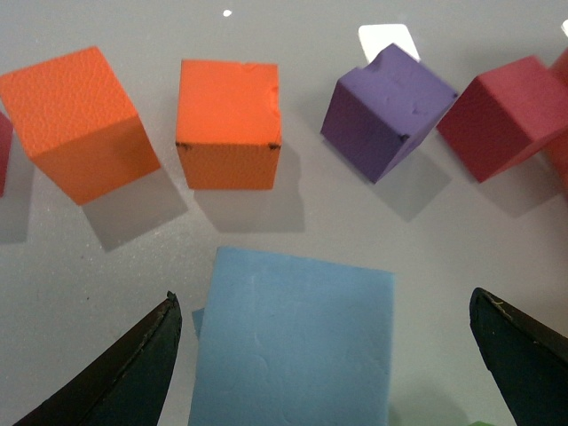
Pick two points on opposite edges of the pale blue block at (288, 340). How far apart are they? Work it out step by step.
Actual size: about 5.8 cm
Endpoints: (201, 336), (390, 346)
Apparent size = sqrt((390 - 201)^2 + (346 - 336)^2) = 189 px
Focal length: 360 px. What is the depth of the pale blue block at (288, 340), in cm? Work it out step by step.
Distance = focal length * actual size / apparent size = 360 * 5.8 / 189 = 11.0 cm
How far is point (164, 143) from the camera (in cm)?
25.9
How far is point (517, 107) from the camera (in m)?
0.232
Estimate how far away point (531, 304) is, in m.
0.247
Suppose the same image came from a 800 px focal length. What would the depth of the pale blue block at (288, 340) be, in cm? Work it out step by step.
Distance = focal length * actual size / apparent size = 800 * 5.8 / 189 = 24.6 cm
